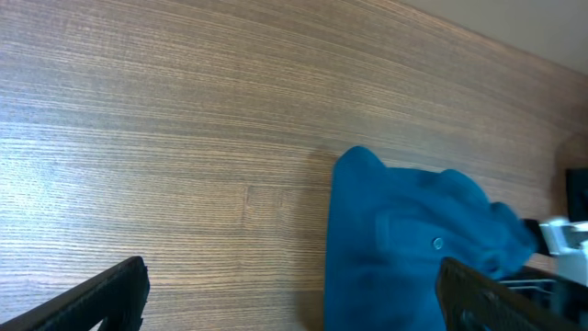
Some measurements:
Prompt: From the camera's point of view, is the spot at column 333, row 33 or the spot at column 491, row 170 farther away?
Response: The spot at column 491, row 170.

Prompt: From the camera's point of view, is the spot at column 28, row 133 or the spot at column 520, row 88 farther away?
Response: The spot at column 520, row 88.

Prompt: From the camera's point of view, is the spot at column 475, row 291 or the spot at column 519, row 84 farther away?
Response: The spot at column 519, row 84.

